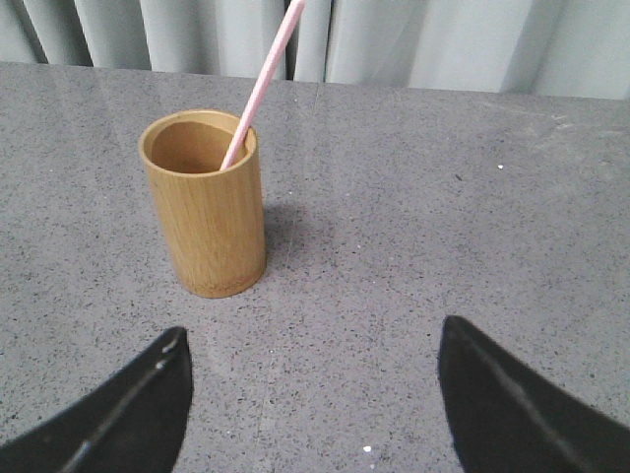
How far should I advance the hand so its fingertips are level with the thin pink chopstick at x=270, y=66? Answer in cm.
About 24.1 cm.

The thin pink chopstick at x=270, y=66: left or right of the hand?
Left.

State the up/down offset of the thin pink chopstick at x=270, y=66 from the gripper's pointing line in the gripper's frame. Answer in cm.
Up: 5.6 cm.

